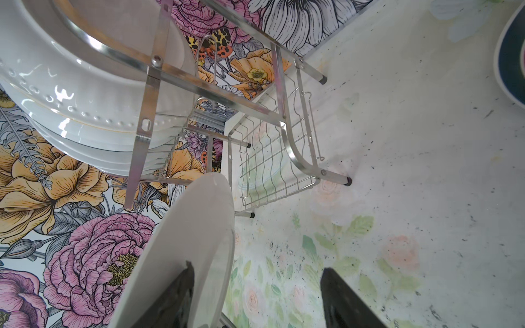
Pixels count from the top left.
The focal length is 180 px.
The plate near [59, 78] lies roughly 8.5 inches from the fingertips.
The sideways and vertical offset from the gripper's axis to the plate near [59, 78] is 6.5 inches to the left and 3.4 inches up.
